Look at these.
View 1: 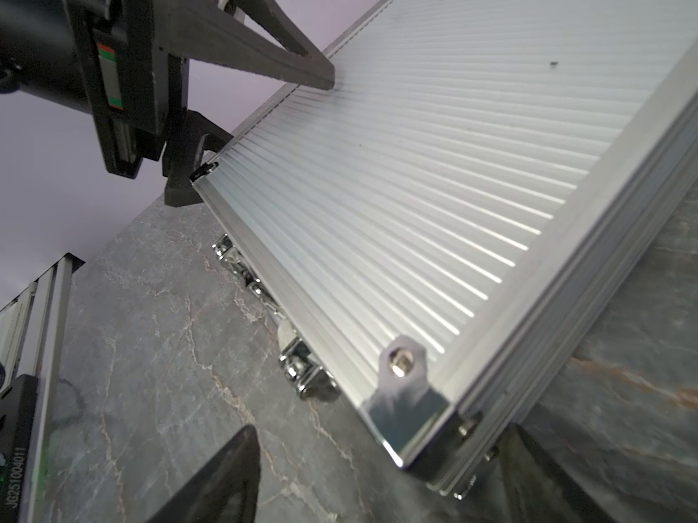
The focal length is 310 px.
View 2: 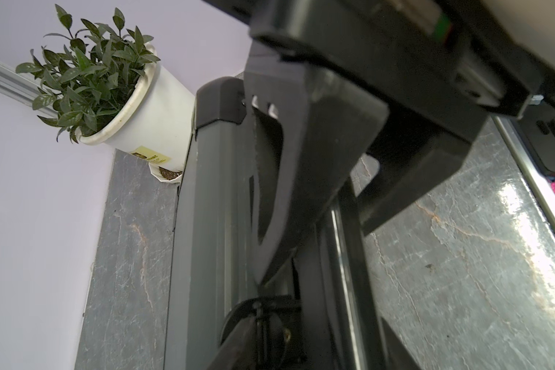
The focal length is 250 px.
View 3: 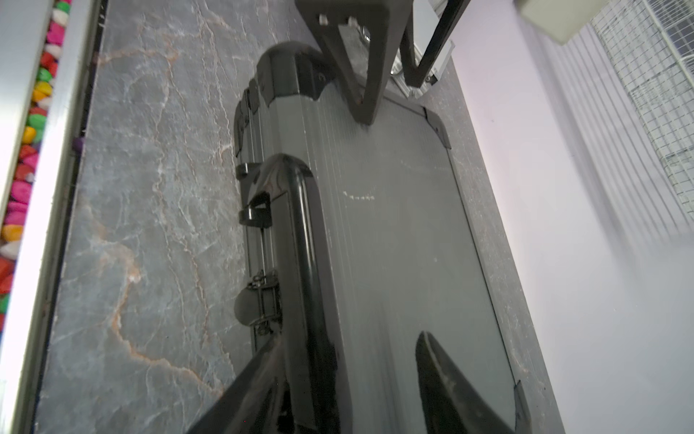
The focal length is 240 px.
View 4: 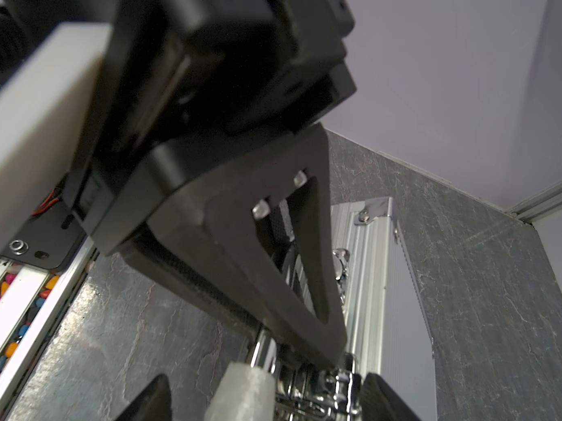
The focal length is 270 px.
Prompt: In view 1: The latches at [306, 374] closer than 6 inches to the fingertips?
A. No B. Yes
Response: B

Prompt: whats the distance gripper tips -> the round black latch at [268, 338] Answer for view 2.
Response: 0.7 inches

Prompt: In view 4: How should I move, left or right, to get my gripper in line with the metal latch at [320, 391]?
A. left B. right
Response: B

